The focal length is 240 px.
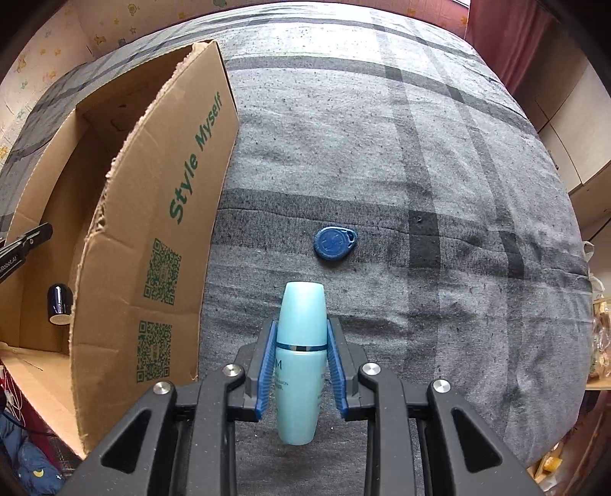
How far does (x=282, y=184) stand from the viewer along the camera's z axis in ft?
0.647

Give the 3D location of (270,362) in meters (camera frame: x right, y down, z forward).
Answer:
(-0.013, 0.042, 0.095)

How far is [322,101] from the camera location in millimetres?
235

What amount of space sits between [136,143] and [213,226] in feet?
0.356

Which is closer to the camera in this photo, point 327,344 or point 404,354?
point 327,344

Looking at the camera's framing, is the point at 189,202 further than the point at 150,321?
Yes

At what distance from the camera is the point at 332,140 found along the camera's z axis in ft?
0.695

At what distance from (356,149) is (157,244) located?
0.647ft

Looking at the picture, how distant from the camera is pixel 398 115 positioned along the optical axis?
22.6 centimetres

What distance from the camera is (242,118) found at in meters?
0.226

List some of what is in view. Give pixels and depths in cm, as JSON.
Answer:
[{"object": "blue key fob", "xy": [335, 242], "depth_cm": 17.7}, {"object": "pale turquoise bottle", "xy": [302, 359], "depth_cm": 9.7}]

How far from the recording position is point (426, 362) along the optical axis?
0.150 m

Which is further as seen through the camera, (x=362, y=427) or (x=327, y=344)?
(x=362, y=427)

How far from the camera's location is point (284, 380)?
0.320 feet

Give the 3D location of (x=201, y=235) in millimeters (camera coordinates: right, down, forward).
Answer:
(-74, -22, 164)

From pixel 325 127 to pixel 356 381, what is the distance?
0.777ft

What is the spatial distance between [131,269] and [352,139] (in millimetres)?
225

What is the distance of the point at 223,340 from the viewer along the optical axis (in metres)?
0.161
